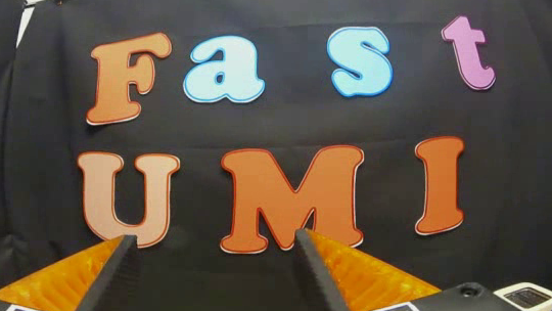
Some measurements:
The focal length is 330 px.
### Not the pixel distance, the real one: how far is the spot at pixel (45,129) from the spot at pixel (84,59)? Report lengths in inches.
~12.2 in

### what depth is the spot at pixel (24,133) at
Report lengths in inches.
~33.1 in

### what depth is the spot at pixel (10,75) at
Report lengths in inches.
~34.9 in

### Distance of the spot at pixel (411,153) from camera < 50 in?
yes

